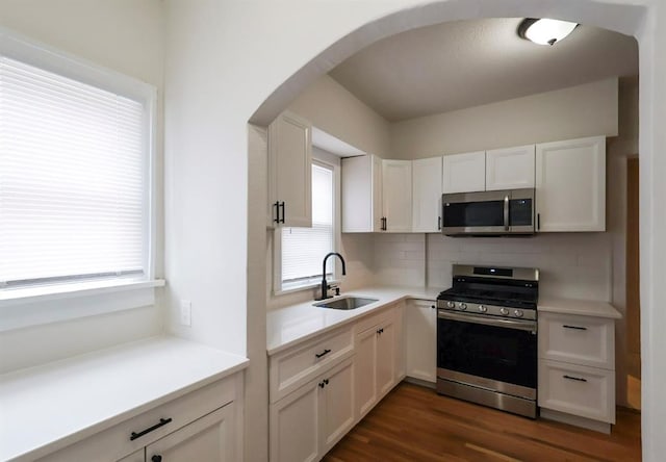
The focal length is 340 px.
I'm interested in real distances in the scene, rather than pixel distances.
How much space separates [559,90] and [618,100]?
460mm

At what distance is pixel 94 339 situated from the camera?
5.22 ft

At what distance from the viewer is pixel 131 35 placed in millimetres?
1747

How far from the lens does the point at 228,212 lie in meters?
1.63

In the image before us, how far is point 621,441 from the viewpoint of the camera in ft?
7.90

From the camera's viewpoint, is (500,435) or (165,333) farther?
(500,435)

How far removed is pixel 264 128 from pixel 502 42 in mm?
1756

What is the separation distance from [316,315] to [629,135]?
3.04m

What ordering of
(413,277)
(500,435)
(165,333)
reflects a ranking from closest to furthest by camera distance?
(165,333) < (500,435) < (413,277)

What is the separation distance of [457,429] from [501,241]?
68.7 inches

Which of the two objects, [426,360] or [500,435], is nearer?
[500,435]

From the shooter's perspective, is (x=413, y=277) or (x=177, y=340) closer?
(x=177, y=340)

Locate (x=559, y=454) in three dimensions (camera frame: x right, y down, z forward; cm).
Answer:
(152, 150, 226)

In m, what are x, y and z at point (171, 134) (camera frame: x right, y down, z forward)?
(-0.89, -0.53, 1.86)

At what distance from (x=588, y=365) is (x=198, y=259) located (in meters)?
2.87

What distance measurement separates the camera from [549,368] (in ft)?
8.66

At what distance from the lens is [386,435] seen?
7.93 feet

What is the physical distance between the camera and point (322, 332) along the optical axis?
6.56ft

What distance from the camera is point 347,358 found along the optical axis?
2.29 meters

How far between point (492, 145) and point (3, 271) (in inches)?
143

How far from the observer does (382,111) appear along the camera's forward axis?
355cm

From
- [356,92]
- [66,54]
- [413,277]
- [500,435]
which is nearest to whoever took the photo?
[66,54]

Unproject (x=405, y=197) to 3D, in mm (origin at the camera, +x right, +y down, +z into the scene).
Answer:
(752, -352, 3496)
